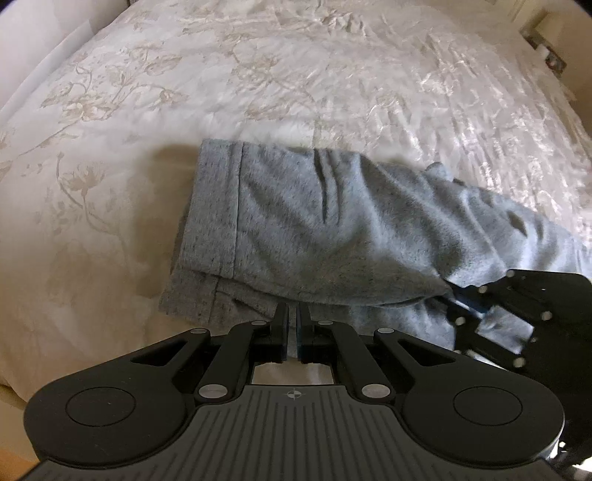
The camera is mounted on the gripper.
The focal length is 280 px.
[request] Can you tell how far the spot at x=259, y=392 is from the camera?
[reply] 6.0 centimetres
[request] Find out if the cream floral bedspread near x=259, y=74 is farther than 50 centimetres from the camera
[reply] No
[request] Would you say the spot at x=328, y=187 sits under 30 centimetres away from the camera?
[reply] Yes
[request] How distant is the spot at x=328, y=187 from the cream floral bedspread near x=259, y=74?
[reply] 20.1 centimetres
